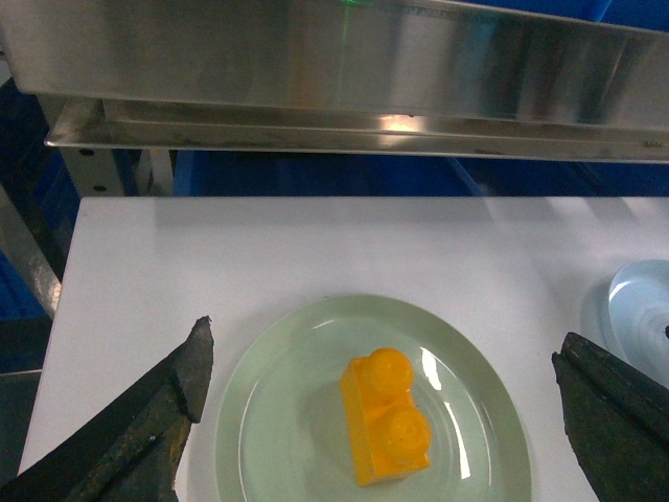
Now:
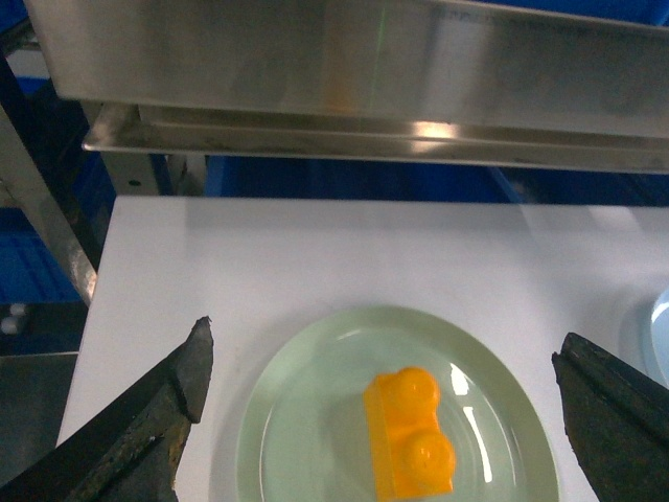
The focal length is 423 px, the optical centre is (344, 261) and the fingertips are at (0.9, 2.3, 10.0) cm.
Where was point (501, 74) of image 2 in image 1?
[461, 67]
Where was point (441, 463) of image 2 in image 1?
[417, 436]
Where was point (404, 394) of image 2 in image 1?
[378, 375]
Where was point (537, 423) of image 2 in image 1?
[508, 400]
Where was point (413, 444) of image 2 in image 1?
[390, 421]
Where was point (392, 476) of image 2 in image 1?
[371, 455]
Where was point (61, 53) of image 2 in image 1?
[20, 45]
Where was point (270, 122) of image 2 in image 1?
[237, 118]
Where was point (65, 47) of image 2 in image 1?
[24, 39]
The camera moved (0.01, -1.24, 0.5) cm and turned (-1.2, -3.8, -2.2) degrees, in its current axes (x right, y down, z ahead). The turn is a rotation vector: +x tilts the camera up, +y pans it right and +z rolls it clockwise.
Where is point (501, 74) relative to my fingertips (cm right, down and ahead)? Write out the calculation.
Same point in image 1: (461, 67)
Lens distortion: small
With the camera's turn undone = (461, 67) rotated by (1.2, 3.8, 2.2) degrees = (501, 57)
Shift in y = 57 − 74 = -17 px
Pixels from centre = 57 − 261 = -204 px
Depth = (focal length × move down − pixels from centre × move ahead) / shift = (423 × (-1.24) − (-204) × 0.5) / (-17) = (-524.52 − (-102)) / (-17) = -422.52 / (-17) = 24.9 cm
Right of the camera = (x − centre x) × depth / focal length = (501 − 344) × 24.9 / 423 = 9.2 cm
Down from the camera = (y − centre y) × depth / focal length = (74 − 261) × 24.9 / 423 = -11.0 cm
From the fingertips = (right, down, depth) − fingertips = (9.2, -11.0, 24.9) − (0.9, 2.3, 10.0) = (8.3, -13.3, 14.9) cm
Between the fingers? no
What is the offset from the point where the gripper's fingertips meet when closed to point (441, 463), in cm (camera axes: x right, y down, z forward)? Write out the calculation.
Same point in image 1: (417, 436)
Lens distortion: small
With the camera's turn undone = (417, 436) rotated by (1.2, 3.8, 2.2) degrees = (439, 431)
Shift in y = 431 − 463 = -32 px
Pixels from centre = 431 − 261 = 170 px
Depth = (focal length × move down − pixels from centre × move ahead) / shift = (423 × (-1.24) − 170 × 0.5) / (-32) = (-524.52 − 85) / (-32) = -609.52 / (-32) = 19.0 cm
Right of the camera = (x − centre x) × depth / focal length = (441 − 344) × 19.0 / 423 = 4.4 cm
Down from the camera = (y − centre y) × depth / focal length = (463 − 261) × 19.0 / 423 = 9.1 cm
From the fingertips = (right, down, depth) − fingertips = (4.4, 9.1, 19.0) − (0.9, 2.3, 10.0) = (3.5, 6.8, 9.0) cm
Between the fingers? no
